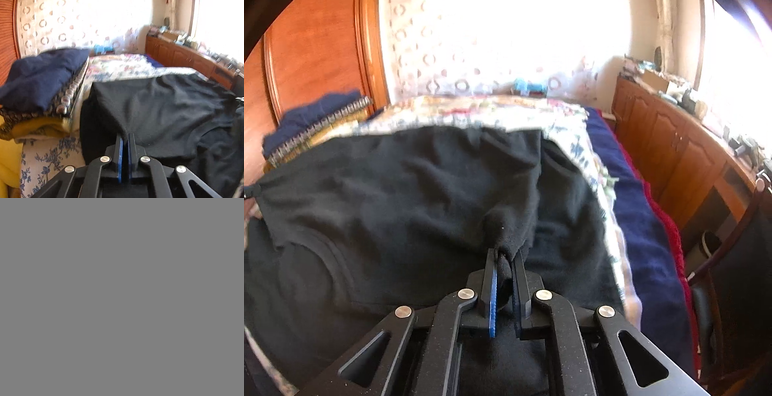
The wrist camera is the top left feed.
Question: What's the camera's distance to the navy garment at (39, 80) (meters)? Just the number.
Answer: 0.142

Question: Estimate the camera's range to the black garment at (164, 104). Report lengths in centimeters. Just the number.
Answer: 24.2

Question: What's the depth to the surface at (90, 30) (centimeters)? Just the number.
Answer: 165.2

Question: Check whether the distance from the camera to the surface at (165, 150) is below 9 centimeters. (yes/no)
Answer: no

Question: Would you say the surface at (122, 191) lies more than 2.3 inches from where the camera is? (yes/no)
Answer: yes

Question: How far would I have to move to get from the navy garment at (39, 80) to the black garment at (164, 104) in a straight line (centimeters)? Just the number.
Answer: 24.7

